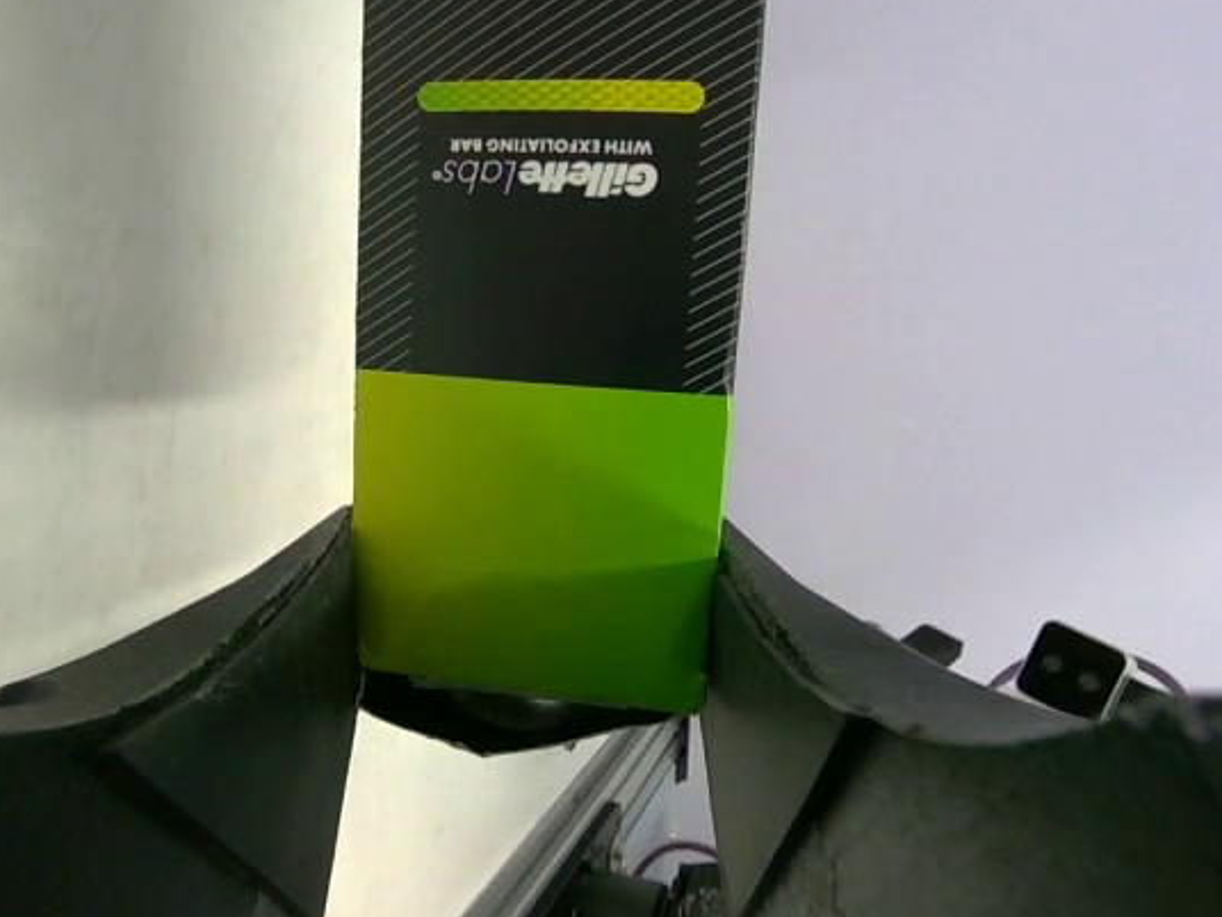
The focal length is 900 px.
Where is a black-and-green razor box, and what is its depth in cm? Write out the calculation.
Location: (564, 12)
Edges: (359, 275), (740, 288)
Size in the image = √((740 − 359)² + (288 − 275)²) = 381 px
Real size ≈ 5.2 cm
Distance from the camera = focal length × real size / size in the image = 900 × 5.2 / 381 = 12.3 cm
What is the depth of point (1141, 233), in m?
0.715
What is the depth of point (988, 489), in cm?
76.9
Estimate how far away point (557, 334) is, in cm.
11.9
